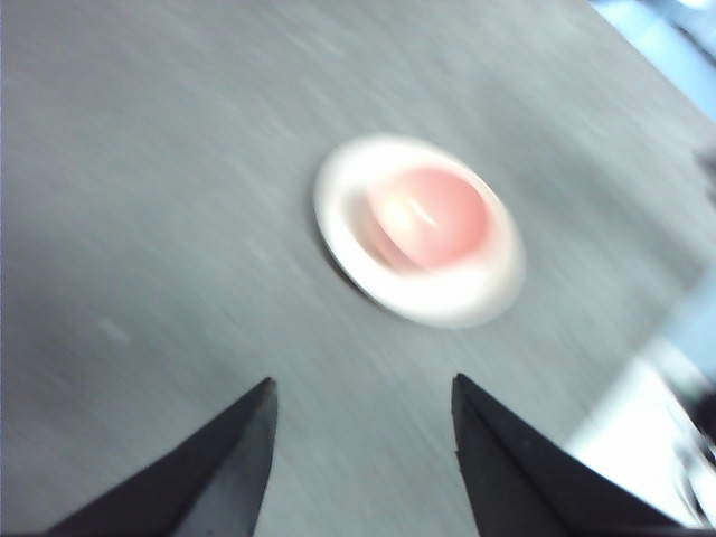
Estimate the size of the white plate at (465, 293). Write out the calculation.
True size ≈ 23.2 cm
Edges: (337, 149), (500, 312)
Size in the image = √((500 − 337)² + (312 − 149)²) = 231 px
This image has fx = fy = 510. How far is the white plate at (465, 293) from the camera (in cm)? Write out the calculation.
Distance = focal length × true size ÷ size in the image = 510 × 23.2 ÷ 231 = 51.2 cm
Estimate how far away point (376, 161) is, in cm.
51.3
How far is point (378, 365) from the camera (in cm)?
42.0
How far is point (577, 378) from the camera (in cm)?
48.2
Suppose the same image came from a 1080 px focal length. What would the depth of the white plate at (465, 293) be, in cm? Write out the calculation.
Distance = focal length × true size ÷ size in the image = 1080 × 23.2 ÷ 231 = 108.5 cm
